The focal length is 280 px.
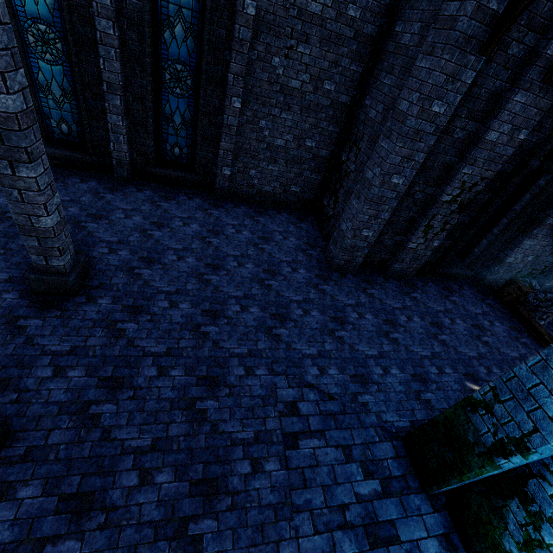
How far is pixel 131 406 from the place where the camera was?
4.22m

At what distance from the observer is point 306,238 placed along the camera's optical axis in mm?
9031

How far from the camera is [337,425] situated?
15.9 feet

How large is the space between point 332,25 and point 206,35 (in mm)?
3086

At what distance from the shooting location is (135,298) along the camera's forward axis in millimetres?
5645

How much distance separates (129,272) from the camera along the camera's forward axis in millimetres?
6094

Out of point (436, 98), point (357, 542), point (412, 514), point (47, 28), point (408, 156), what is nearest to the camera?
point (357, 542)

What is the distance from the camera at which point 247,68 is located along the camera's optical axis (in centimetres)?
718

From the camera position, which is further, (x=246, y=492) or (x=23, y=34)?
(x=23, y=34)

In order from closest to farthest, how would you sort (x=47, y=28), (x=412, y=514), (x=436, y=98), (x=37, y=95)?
(x=412, y=514) < (x=436, y=98) < (x=47, y=28) < (x=37, y=95)

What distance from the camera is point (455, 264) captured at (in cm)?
915

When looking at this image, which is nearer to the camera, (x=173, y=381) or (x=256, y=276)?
(x=173, y=381)

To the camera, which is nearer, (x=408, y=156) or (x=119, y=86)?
(x=408, y=156)

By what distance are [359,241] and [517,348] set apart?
5372 mm

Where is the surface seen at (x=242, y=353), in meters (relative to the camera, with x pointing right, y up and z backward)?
(-0.66, -1.50, -5.37)

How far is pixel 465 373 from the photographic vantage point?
21.4ft

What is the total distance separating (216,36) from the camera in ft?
22.4

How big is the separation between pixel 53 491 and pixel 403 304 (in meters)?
7.96

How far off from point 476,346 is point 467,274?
2.80 m

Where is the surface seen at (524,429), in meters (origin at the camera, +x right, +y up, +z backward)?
(2.86, -1.75, -3.18)

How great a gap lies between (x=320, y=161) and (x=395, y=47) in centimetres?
334

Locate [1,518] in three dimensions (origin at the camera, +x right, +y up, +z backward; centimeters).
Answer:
(-307, -270, -309)

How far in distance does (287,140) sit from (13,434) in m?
8.83
